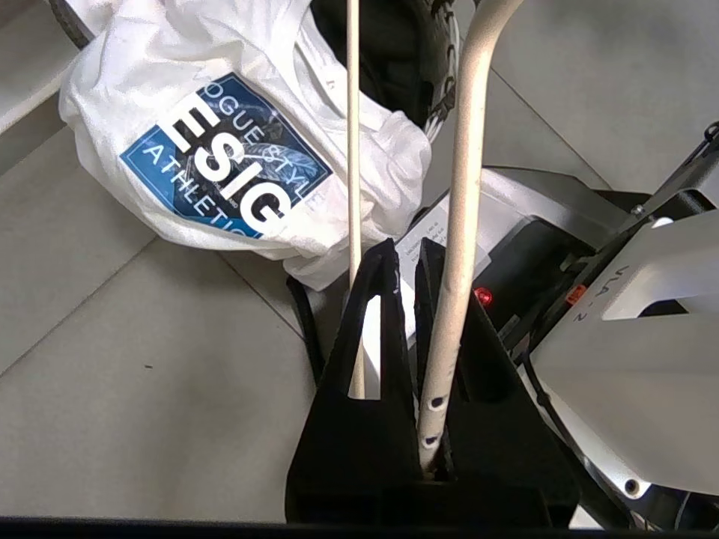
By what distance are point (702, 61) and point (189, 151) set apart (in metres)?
1.057

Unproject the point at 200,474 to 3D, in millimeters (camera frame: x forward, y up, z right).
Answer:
(784, -330, -257)

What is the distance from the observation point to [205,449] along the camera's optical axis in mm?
789

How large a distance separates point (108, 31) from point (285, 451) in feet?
2.102

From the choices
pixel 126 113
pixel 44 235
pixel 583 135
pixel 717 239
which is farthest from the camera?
pixel 583 135

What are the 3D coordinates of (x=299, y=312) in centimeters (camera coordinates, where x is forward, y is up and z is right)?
(82.3, -7.2, -10.2)

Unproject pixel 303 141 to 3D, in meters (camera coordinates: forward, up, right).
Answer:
(0.471, 0.122, -0.054)

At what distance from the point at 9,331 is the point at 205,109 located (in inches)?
22.12

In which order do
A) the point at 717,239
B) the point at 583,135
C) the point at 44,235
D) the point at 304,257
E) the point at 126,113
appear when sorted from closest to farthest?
the point at 717,239, the point at 126,113, the point at 304,257, the point at 44,235, the point at 583,135

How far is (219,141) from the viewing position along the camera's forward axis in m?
0.460

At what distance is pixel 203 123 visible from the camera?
1.482ft

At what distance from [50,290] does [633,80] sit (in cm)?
112.1

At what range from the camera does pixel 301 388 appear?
82.5 cm

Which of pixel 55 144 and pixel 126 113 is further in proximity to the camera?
pixel 55 144

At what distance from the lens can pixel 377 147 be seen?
1.635 feet

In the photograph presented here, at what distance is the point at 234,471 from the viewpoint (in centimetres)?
79.4

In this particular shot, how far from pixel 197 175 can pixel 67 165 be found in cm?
47.5

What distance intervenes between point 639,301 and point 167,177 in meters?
0.432

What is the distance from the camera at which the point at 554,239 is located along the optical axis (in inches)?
24.90

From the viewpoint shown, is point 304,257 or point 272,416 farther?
point 272,416

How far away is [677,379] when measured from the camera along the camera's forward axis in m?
0.280

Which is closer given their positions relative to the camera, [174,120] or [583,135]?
[174,120]

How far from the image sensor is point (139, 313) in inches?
31.28
